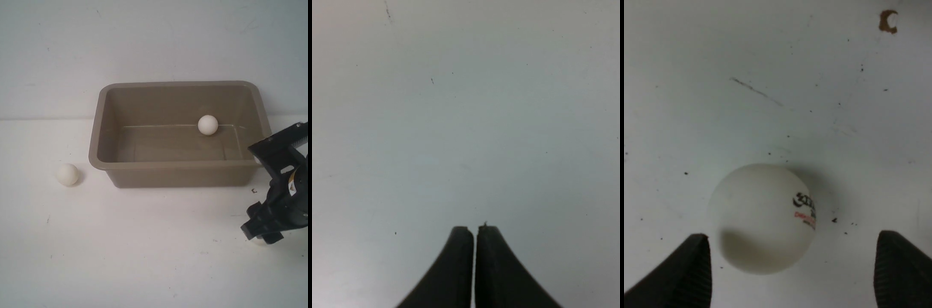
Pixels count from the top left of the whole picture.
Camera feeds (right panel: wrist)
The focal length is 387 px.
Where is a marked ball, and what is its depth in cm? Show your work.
Position in the image: (761, 218)
Endpoints: (739, 168), (786, 268)
Span in pixels = sqrt((786 - 739)**2 + (268 - 168)**2) = 110 px
True span ~ 3.9 cm
Depth = focal length * true span / span in pixels = 387 * 3.9 / 110 = 13.7 cm
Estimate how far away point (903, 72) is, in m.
0.169
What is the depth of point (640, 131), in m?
0.159
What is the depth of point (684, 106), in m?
0.160
